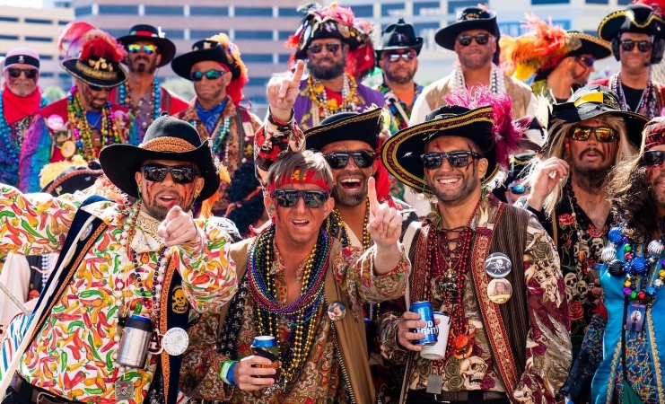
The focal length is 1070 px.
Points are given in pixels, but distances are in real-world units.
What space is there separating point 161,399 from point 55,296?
73 centimetres

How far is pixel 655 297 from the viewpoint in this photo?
539 centimetres

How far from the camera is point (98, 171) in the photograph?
823 cm

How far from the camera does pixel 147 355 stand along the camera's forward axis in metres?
5.21

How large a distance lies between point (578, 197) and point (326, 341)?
1907 millimetres

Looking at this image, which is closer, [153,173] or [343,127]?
[153,173]

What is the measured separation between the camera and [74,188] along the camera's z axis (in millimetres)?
8188

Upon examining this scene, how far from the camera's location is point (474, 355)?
5.37 m

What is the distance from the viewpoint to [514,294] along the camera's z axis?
212 inches

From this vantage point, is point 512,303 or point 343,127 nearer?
point 512,303

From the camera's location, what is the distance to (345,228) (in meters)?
6.21

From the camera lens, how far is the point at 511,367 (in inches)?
208

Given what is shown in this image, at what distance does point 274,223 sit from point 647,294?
201 cm

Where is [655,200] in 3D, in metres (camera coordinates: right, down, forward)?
(1.69, -0.01, 5.60)

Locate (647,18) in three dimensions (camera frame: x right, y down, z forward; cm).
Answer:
(259, -151, 877)

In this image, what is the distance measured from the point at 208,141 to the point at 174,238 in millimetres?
878

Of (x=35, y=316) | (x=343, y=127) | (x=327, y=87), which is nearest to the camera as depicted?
(x=35, y=316)

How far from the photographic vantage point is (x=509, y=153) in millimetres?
5844

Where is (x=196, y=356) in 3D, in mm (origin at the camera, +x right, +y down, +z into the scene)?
(-698, 797, 5504)

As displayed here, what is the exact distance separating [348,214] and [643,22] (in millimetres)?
3756

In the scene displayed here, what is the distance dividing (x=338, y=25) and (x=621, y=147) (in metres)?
3.73

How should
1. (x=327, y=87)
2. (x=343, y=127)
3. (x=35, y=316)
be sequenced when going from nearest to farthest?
(x=35, y=316) < (x=343, y=127) < (x=327, y=87)

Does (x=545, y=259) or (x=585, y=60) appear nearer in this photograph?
(x=545, y=259)
